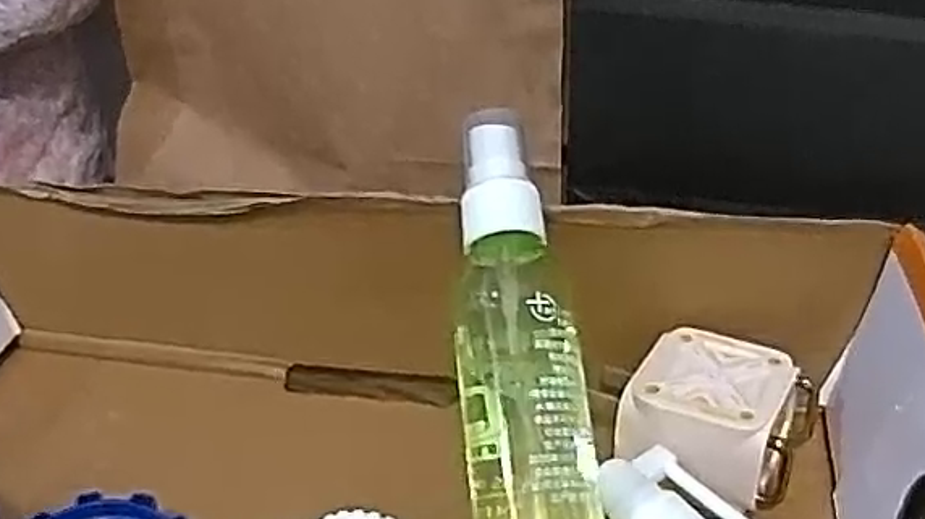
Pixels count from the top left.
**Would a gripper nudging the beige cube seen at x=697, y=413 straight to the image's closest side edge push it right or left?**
Right.

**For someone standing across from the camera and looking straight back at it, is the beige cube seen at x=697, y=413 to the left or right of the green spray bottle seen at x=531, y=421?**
Left.

